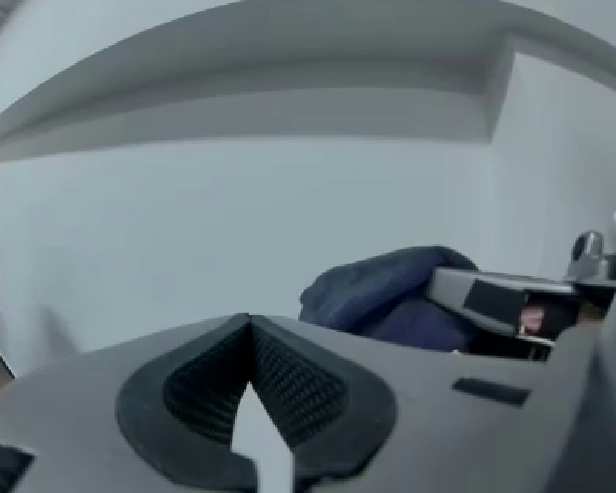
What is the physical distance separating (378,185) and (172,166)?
423 millimetres

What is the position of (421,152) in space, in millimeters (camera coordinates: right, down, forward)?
(204, -153, 380)

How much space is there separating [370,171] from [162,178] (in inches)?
17.19

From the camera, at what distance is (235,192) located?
41.8 cm

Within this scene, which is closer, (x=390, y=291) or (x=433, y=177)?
(x=390, y=291)

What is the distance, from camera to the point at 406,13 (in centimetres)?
23.9

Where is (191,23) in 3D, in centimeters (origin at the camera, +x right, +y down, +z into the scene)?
(-17.2, -36.2, 23.7)

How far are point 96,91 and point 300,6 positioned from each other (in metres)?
0.607

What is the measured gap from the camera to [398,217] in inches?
15.59

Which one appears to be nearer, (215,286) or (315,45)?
(315,45)

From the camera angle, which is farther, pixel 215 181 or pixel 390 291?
pixel 215 181

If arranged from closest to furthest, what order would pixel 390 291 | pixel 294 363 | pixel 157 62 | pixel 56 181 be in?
pixel 294 363 < pixel 390 291 < pixel 157 62 < pixel 56 181

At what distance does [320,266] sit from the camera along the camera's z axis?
0.418 m

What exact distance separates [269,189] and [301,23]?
11.56 inches

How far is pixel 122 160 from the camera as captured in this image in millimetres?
440

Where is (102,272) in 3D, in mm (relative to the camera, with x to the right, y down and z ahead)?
(-540, 97, 475)

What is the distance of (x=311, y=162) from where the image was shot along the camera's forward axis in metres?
0.400

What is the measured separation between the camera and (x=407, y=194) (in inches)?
15.40

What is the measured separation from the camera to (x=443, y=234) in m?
0.392

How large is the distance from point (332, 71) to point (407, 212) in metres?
0.297

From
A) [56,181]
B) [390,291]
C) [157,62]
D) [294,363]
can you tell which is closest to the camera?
[294,363]

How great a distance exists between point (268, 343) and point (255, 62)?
0.498 meters

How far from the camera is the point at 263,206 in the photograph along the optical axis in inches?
16.36
